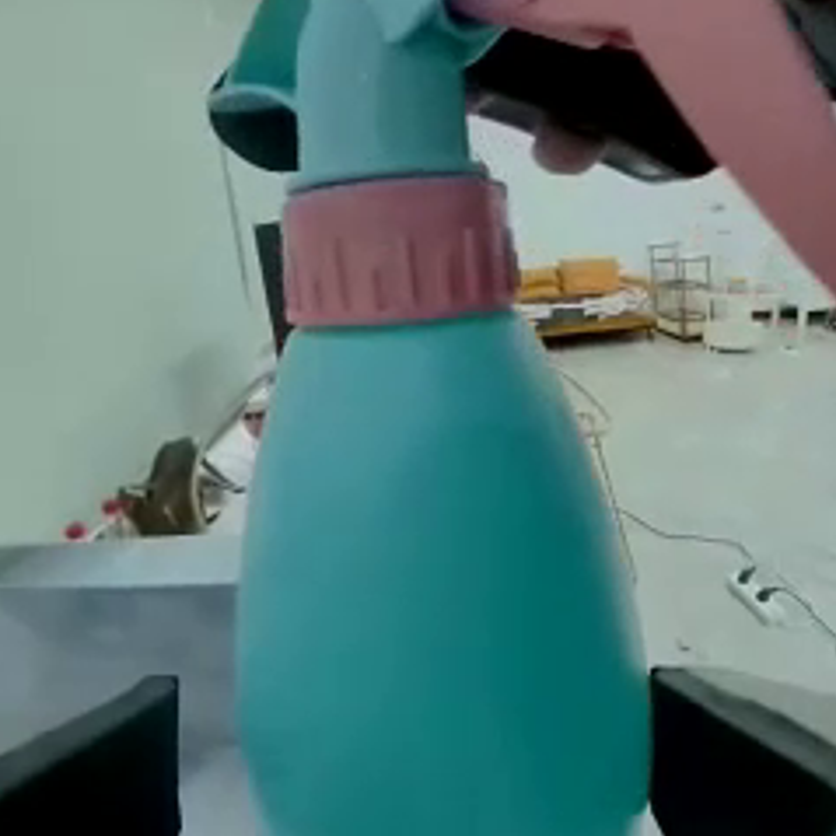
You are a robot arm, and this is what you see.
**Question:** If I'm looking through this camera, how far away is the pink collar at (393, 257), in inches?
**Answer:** Roughly 2.2 inches.

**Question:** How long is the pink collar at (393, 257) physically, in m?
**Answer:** 0.026 metres end to end.

